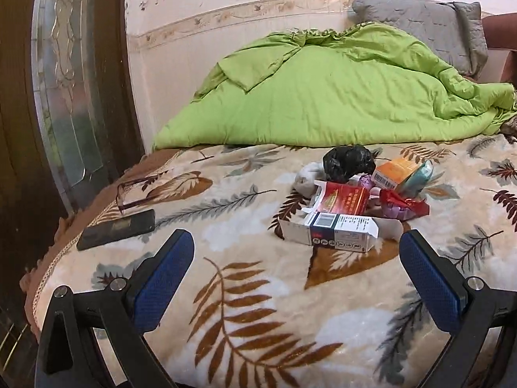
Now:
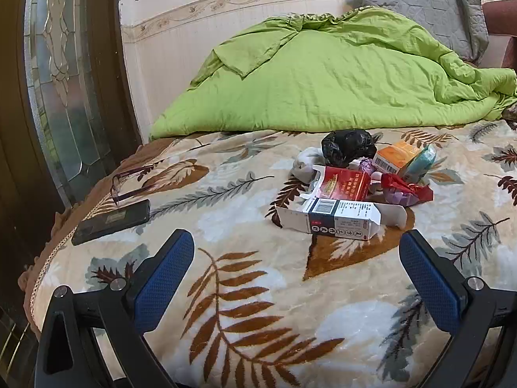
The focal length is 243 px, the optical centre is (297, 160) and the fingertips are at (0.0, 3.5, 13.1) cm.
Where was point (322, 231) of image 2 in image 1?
[322, 243]
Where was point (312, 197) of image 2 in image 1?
[313, 211]
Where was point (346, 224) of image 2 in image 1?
[346, 237]
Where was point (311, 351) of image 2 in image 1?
[312, 355]
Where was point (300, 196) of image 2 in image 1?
[302, 210]
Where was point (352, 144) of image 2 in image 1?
[352, 160]
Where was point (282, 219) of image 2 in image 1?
[284, 231]
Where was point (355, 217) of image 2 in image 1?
[354, 231]
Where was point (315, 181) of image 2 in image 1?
[316, 195]
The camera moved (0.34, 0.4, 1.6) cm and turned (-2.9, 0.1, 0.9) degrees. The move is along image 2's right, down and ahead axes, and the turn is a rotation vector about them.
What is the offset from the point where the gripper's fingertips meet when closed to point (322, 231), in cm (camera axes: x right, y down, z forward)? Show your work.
In image 1: (322, 243)
Lens distortion: small
With the camera's turn undone = (322, 243) rotated by (2.9, -0.1, -0.9) degrees = (322, 229)
Shift in y = 229 − 231 = -2 px, too small to triangulate
Depth ≈ 27.2 cm
Right of the camera ≈ 2.9 cm
Down from the camera ≈ 8.2 cm
Offset = (right, down, depth) − fingertips = (2.9, 8.2, 27.2) − (0.0, 3.5, 13.1) = (2.9, 4.7, 14.1) cm
Is that point where the fingertips would close? no
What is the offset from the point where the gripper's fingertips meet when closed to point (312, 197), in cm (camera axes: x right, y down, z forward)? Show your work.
In image 1: (313, 211)
Lens distortion: small
With the camera's turn undone = (313, 211) rotated by (2.9, -0.1, -0.9) degrees = (313, 198)
Shift in x = 313 − 312 = 1 px, too small to triangulate
Depth ≈ 33.3 cm
Right of the camera = (x − centre x) × depth / focal length = (312 − 297) × 33.3 / 243 = 2.1 cm
Down from the camera = (y − centre y) × depth / focal length = (197 − 160) × 33.3 / 243 = 5.1 cm
Offset = (right, down, depth) − fingertips = (2.1, 5.1, 33.3) − (0.0, 3.5, 13.1) = (2.1, 1.6, 20.2) cm
Is that point where the fingertips would close? no
